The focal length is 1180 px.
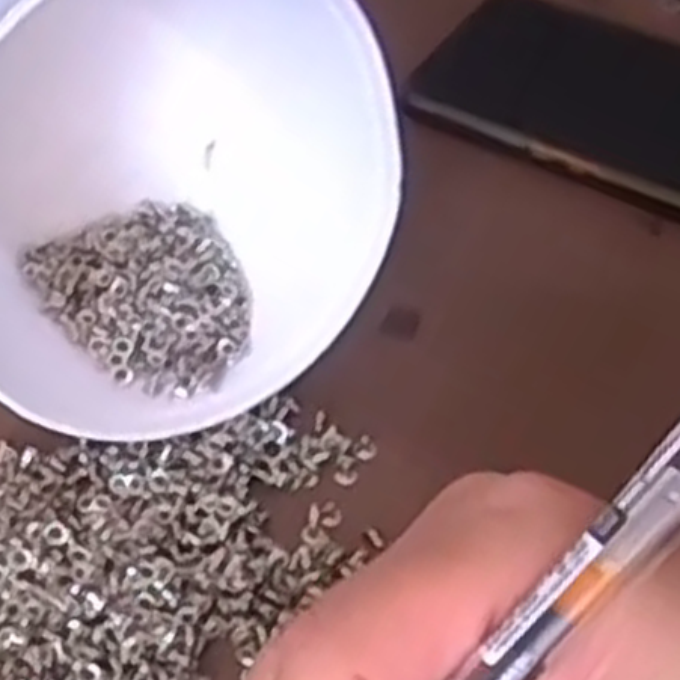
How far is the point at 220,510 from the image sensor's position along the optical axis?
1.035 ft

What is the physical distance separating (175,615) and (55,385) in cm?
7.1

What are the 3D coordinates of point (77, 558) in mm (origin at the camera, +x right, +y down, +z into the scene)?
(-68, 57, 298)

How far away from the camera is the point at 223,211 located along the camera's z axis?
37.1 centimetres

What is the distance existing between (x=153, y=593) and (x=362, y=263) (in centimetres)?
11.1

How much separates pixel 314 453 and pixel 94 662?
0.09 m

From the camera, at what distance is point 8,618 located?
28.7 centimetres

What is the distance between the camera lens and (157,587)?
296 mm

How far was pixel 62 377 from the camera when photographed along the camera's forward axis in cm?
32.1

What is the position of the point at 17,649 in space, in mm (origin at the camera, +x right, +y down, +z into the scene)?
(-80, 77, 280)

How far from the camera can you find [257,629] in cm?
29.5

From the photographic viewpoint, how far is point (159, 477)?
317 mm

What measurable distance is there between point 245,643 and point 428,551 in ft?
0.39

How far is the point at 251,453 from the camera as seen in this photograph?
1.079ft

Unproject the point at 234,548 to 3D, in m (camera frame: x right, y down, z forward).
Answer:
(-0.028, 0.055, 0.308)

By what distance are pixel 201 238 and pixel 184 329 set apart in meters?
0.04

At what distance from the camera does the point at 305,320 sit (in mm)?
342
